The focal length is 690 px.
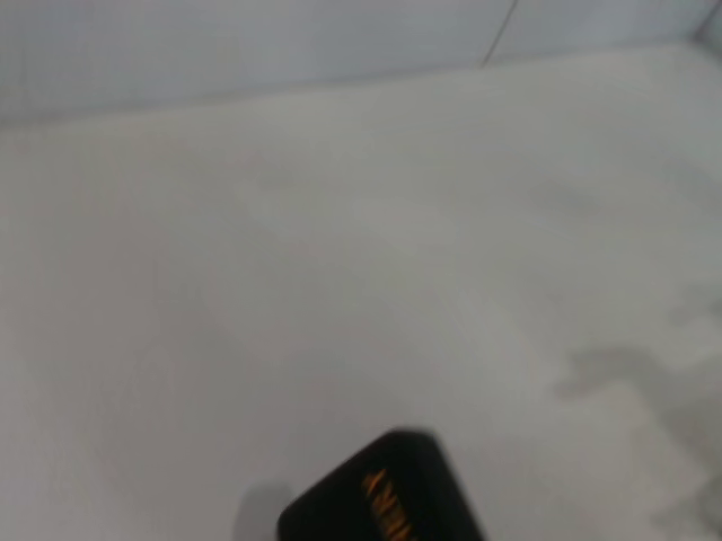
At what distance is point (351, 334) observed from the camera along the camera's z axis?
376mm

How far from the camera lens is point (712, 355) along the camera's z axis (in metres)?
0.447

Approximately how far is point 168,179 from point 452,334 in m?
0.192

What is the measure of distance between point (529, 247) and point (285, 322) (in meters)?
0.189

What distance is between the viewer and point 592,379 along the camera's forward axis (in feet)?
1.330

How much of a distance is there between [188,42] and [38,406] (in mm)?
229

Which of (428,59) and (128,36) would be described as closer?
(128,36)

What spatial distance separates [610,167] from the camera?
1.865ft

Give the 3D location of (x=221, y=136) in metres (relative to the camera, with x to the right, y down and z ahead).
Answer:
(-0.086, -0.090, 0.452)

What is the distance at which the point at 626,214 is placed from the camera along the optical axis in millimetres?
527

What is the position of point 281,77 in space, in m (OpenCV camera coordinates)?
(-0.050, -0.137, 0.478)

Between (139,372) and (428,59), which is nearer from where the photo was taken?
(139,372)

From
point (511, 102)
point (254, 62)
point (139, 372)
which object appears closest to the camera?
point (139, 372)

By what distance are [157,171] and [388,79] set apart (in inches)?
8.55

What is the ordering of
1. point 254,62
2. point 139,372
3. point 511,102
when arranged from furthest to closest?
1. point 511,102
2. point 254,62
3. point 139,372

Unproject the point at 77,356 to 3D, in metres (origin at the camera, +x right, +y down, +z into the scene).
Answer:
(-0.129, 0.039, 0.325)

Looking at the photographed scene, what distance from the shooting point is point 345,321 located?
1.244 feet

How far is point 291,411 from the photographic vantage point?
33.7cm

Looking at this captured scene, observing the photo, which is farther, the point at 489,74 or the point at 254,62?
the point at 489,74

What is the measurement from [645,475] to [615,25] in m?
0.482

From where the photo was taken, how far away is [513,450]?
35.8cm

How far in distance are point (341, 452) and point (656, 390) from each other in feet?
0.668

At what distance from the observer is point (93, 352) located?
328 mm
